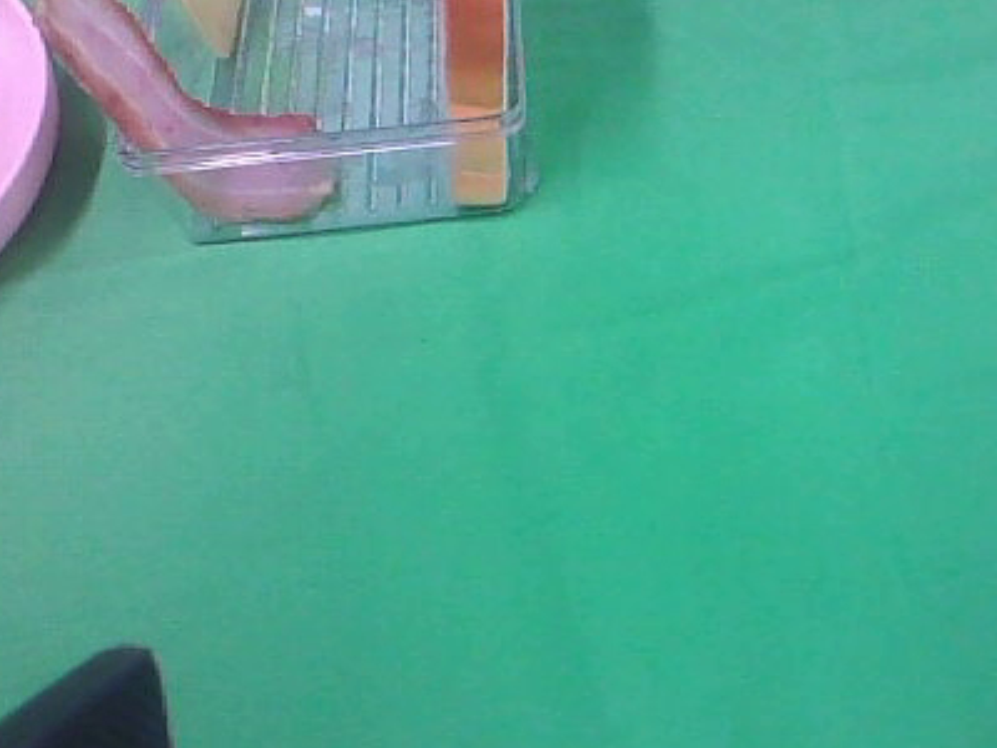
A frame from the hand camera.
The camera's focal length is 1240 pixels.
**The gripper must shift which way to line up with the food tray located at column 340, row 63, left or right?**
The food tray located at column 340, row 63? left.

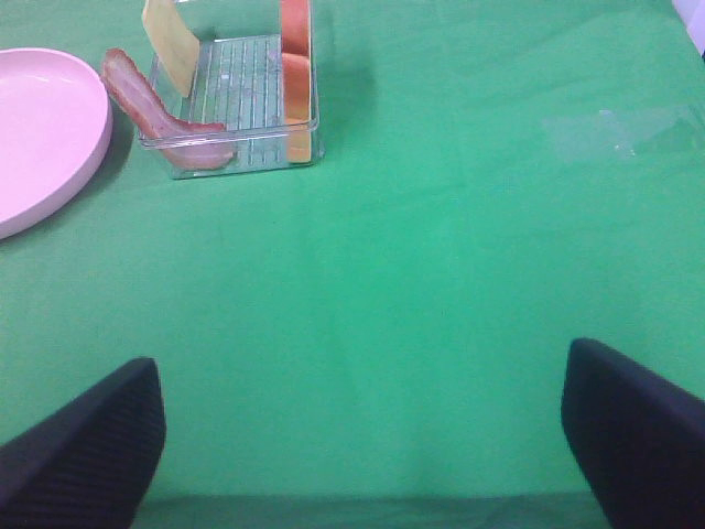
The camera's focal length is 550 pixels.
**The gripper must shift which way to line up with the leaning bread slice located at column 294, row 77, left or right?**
The leaning bread slice located at column 294, row 77? left.

